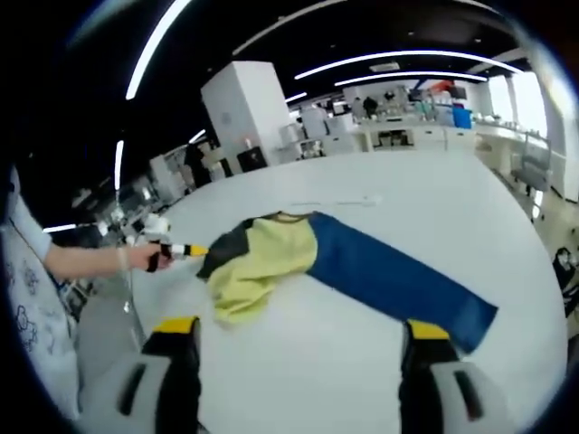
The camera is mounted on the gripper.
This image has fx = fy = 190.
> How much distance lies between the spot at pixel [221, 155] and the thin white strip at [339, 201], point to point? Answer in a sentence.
Taking depth into account, the spot at pixel [221, 155] and the thin white strip at [339, 201] are 3.454 metres apart.
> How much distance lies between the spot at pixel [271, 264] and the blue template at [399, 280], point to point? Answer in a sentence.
Taking depth into account, the spot at pixel [271, 264] and the blue template at [399, 280] are 0.226 metres apart.
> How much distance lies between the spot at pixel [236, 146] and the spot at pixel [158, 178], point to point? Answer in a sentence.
Taking depth into account, the spot at pixel [236, 146] and the spot at pixel [158, 178] are 3.468 metres apart.
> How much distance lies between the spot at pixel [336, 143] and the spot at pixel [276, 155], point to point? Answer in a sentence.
Taking depth into account, the spot at pixel [336, 143] and the spot at pixel [276, 155] are 1.088 metres apart.
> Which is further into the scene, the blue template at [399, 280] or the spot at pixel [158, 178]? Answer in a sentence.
Comparing the spot at pixel [158, 178] and the blue template at [399, 280], the more distant object is the spot at pixel [158, 178].
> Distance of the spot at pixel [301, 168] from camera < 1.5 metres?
Yes
